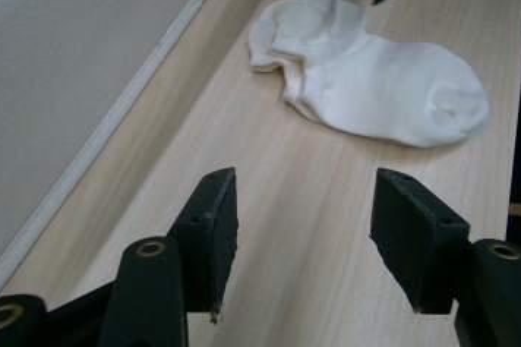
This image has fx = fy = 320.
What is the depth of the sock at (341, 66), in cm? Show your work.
Actual size ≈ 17.1 cm
Opposite edges: (253, 22), (473, 131)
Size in pixels = sqrt((473 - 253)^2 + (131 - 22)^2) = 246 px
Depth = focal length * actual size / size in pixels = 320 * 17.1 / 246 = 22.2 cm
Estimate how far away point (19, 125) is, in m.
0.140
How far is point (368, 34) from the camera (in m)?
0.237
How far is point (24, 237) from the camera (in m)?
0.165
